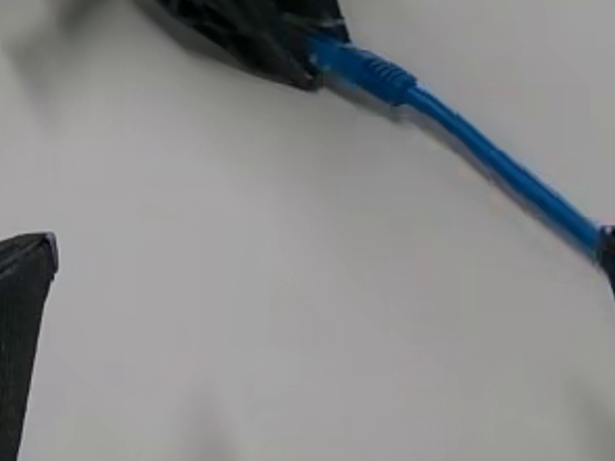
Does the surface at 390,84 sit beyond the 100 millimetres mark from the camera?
yep
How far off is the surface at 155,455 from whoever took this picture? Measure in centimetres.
Roughly 16.4 centimetres from the viewpoint.
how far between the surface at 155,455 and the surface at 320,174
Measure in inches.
Roughly 3.0 inches.
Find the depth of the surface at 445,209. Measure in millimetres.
Roughly 195 millimetres from the viewpoint.
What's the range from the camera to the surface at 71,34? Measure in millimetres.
I'd say 235 millimetres.
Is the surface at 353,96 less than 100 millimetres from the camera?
nope
